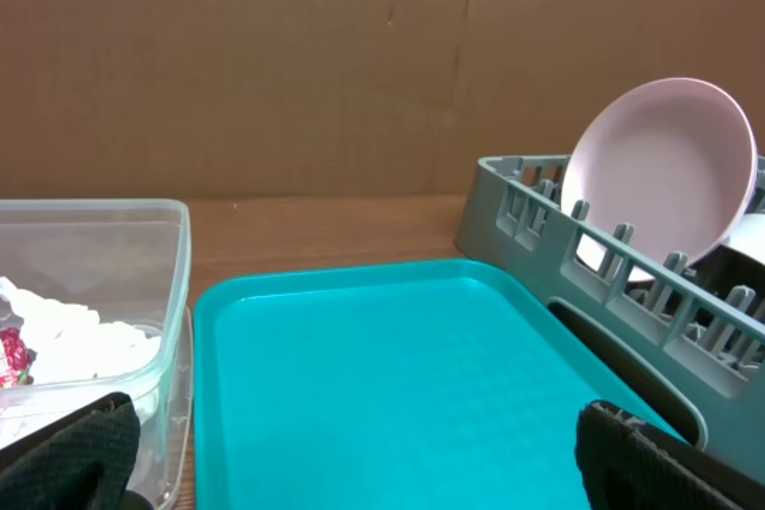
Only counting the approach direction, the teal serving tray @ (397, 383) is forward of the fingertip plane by 0.189 metres.
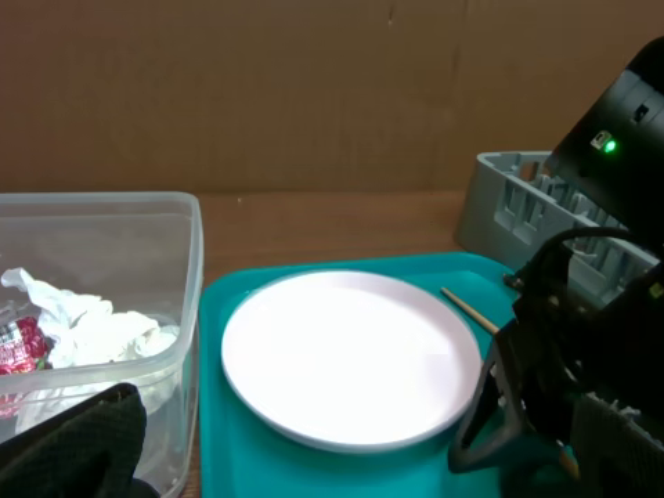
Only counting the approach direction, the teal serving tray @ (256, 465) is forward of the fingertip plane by 0.109 metres.
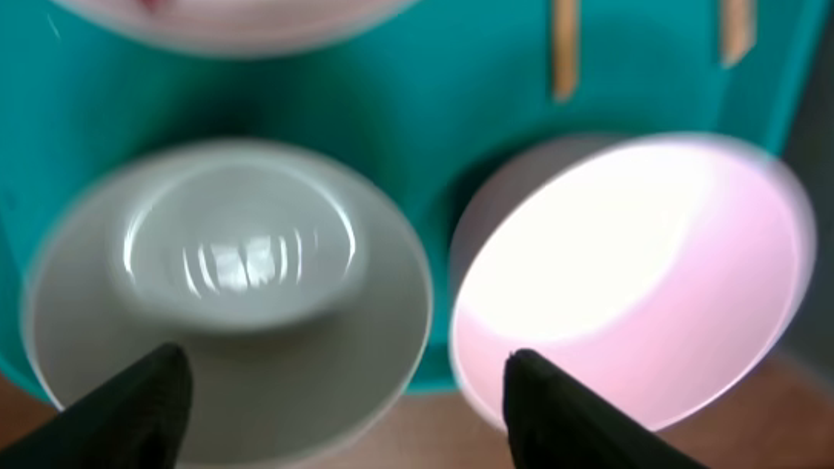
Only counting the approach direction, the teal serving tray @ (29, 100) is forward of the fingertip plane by 0.096 metres.
